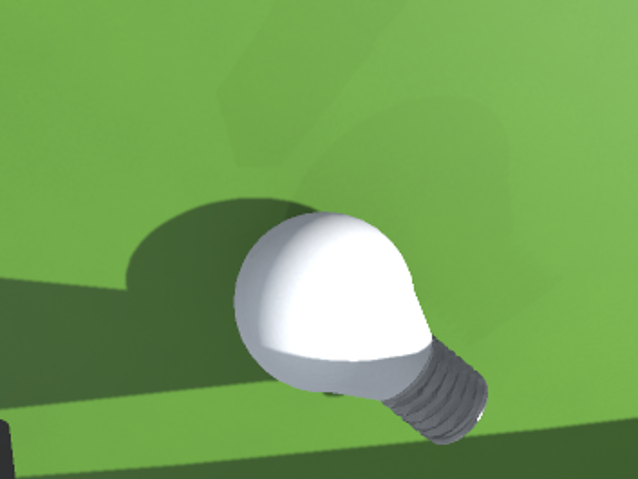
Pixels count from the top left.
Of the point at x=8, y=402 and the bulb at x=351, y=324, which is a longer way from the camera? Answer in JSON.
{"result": "point at x=8, y=402"}
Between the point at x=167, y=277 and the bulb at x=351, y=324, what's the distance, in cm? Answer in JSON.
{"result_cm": 4.9}
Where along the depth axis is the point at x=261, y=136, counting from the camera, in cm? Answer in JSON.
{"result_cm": 15.0}
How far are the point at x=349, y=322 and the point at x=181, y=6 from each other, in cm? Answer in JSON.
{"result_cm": 6.1}
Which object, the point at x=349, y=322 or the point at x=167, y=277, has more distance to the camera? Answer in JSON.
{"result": "point at x=167, y=277"}
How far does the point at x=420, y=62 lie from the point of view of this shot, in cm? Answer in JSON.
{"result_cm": 14.4}
